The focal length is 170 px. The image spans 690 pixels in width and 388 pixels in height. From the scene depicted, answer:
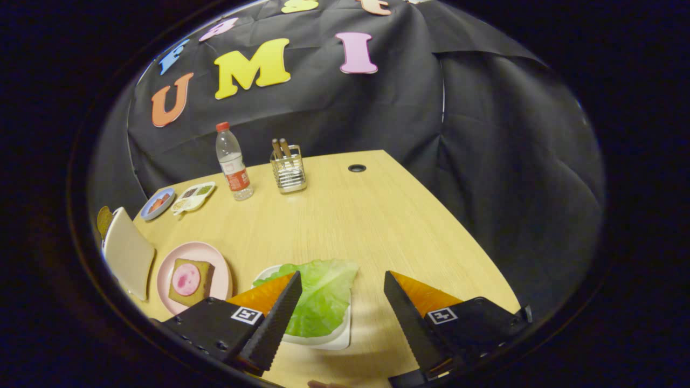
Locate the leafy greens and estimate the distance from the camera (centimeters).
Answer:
(324, 293), 18.0 centimeters

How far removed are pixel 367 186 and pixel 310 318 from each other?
0.366 metres

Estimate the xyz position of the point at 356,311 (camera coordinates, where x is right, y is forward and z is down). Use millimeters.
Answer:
(9, 175, 165)

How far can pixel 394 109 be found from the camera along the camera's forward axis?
0.693 meters

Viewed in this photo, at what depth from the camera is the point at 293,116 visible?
0.641 meters

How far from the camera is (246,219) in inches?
13.66

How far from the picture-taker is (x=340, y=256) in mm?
263

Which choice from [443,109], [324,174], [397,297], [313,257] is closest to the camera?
[397,297]

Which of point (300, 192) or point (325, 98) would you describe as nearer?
point (300, 192)

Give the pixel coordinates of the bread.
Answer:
(190,281)

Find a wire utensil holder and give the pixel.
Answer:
[288, 170]

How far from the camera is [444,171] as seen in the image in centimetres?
77.3

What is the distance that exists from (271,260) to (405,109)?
0.846 metres

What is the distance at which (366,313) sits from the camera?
17.1 cm

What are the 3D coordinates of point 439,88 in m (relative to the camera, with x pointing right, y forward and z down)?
(0.448, 0.598, -0.631)

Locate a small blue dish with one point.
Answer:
(158,203)

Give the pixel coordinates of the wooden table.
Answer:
[366,215]

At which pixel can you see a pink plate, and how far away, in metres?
[215, 256], 0.216 metres

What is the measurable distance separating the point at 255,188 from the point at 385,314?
501 millimetres

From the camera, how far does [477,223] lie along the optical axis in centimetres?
62.4

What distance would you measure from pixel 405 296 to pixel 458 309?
0.042 m

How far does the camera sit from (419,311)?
7.4cm
